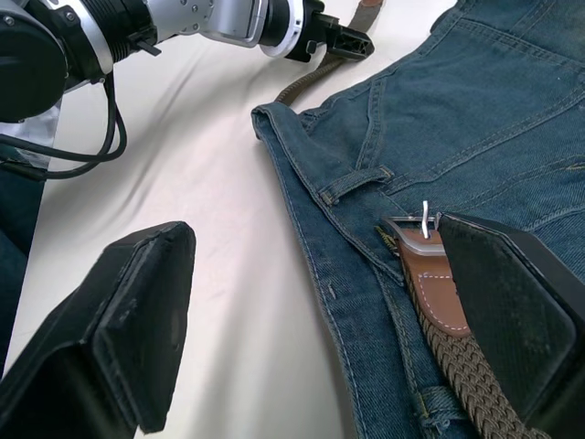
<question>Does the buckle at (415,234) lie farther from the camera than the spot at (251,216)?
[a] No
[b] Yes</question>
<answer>a</answer>
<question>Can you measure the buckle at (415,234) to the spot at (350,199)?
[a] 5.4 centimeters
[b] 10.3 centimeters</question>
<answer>a</answer>
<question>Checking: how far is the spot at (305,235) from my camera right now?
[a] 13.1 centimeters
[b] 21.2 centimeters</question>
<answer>b</answer>
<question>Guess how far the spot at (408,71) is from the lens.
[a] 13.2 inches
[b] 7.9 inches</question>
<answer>a</answer>
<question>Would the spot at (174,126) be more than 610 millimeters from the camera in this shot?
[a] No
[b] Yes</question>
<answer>a</answer>
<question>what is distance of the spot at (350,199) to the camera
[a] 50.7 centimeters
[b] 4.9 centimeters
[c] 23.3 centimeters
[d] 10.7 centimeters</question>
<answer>c</answer>
